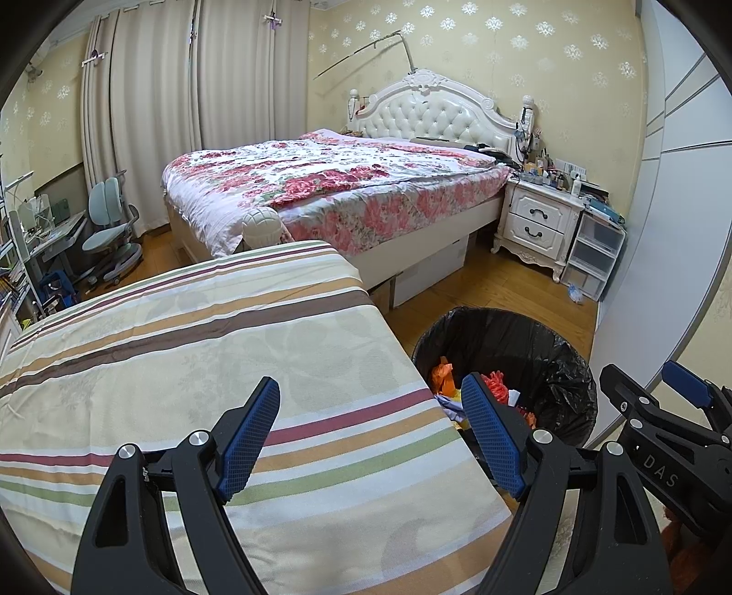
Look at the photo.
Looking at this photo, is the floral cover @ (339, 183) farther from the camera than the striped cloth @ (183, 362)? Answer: Yes
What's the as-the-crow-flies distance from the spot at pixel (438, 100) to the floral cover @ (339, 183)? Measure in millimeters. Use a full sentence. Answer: In the real scene, the spot at pixel (438, 100) and the floral cover @ (339, 183) are separated by 1862 millimetres, point to point.
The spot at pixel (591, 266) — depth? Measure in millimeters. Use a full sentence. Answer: Measured from the camera, the spot at pixel (591, 266) is 1384 millimetres away.
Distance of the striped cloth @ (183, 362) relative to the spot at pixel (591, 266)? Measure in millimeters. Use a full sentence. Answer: The direct distance between the spot at pixel (591, 266) and the striped cloth @ (183, 362) works out to 2020 millimetres.
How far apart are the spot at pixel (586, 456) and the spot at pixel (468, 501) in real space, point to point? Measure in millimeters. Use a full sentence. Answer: Taking depth into account, the spot at pixel (586, 456) and the spot at pixel (468, 501) are 122 millimetres apart.
